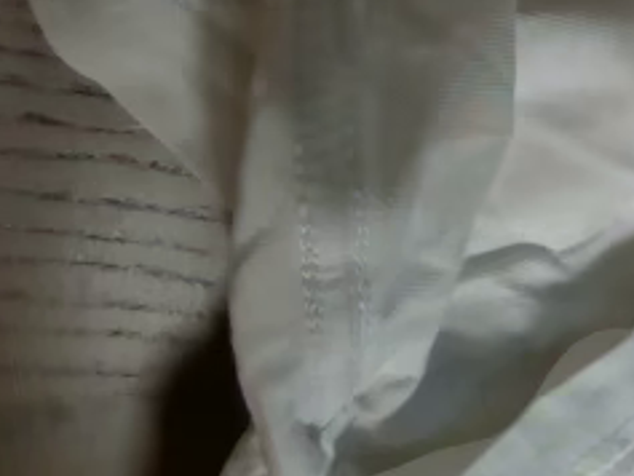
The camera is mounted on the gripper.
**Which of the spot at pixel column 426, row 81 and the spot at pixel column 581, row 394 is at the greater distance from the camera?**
The spot at pixel column 581, row 394.

